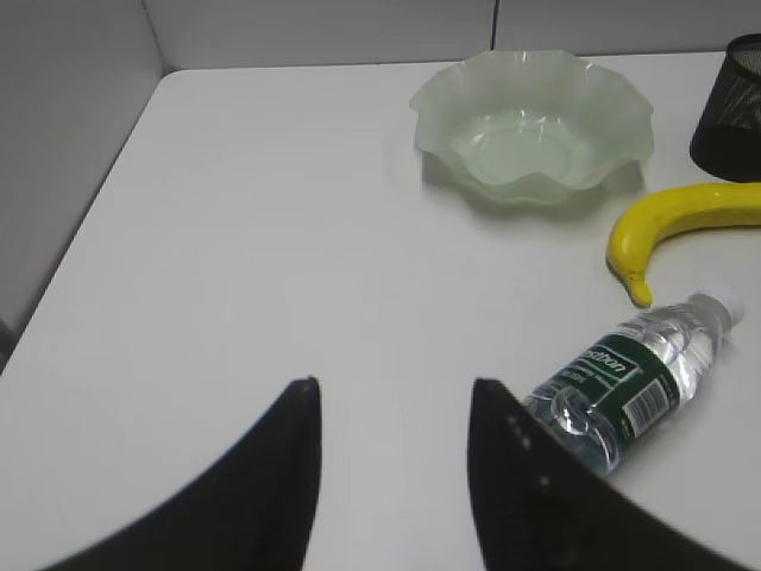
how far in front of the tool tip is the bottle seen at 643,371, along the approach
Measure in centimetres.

Close to 19.4 centimetres.

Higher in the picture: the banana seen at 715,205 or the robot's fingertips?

In the picture, the banana seen at 715,205 appears higher than the robot's fingertips.

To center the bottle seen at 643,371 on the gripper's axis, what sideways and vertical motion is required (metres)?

Go 0.146 metres to the right and 0.103 metres down.

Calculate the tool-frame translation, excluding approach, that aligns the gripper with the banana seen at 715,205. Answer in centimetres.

Aligning the claw with the banana seen at 715,205 in the tool frame takes 26.0 centimetres to the right and 4.9 centimetres down.

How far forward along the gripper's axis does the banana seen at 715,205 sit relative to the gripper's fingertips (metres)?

It's 0.356 metres.

